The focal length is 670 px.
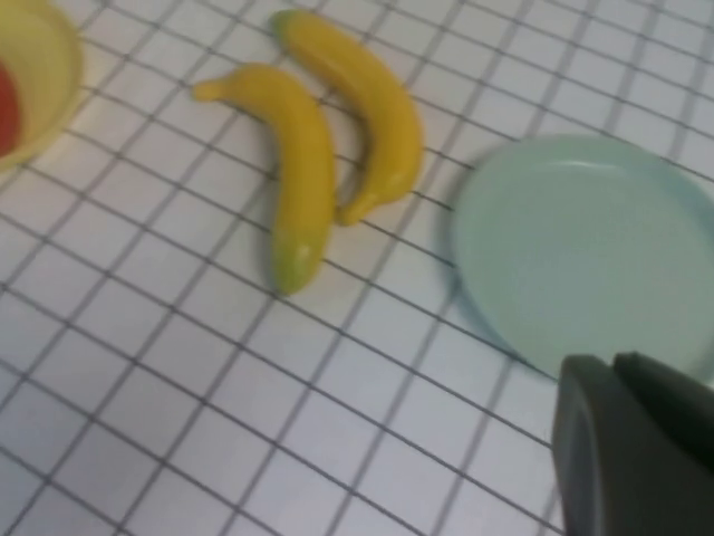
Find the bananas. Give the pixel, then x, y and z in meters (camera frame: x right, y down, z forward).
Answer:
(304,168), at (-0.026, -0.065, 0.408)

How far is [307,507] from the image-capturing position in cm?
35.4

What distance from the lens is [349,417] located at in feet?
1.241

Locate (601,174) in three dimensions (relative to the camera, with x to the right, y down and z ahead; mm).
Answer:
(176, -70, 467)

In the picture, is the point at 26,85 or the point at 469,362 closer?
the point at 469,362

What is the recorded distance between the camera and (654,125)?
19.55 inches

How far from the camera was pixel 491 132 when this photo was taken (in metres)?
0.486

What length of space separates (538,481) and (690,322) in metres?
0.144

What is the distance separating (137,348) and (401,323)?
0.509ft

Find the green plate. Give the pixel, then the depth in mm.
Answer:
(580, 247), 437 mm

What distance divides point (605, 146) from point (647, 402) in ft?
1.341

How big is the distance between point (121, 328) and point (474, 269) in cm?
21.6

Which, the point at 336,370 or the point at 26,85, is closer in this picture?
the point at 336,370

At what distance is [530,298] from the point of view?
16.40 inches

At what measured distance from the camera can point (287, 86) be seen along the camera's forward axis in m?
0.435

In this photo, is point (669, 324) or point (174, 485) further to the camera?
point (669, 324)

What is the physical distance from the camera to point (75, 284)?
0.404 meters

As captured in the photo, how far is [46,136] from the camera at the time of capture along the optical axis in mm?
439

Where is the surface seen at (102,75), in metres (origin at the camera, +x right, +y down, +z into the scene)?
(-0.172, -0.141, 0.475)
